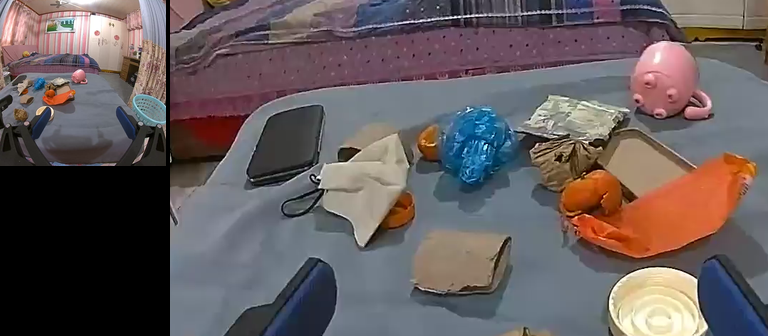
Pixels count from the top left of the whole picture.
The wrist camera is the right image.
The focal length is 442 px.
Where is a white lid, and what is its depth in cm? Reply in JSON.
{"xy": [655, 311], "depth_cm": 23.7}
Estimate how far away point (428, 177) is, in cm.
40.0
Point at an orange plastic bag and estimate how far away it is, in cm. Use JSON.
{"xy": [665, 213], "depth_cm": 30.4}
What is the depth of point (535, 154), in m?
0.37
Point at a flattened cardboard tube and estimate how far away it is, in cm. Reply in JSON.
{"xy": [463, 264], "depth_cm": 26.5}
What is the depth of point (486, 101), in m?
0.52
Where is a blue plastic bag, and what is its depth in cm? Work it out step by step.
Position in the image: (479, 145)
Endpoints: (446, 171), (505, 119)
Size in pixels = √((505 − 446)² + (171 − 119)²) = 79 px
Real size ≈ 7.0 cm
Depth = focal length × real size / size in pixels = 442 × 7.0 / 79 = 39.2 cm
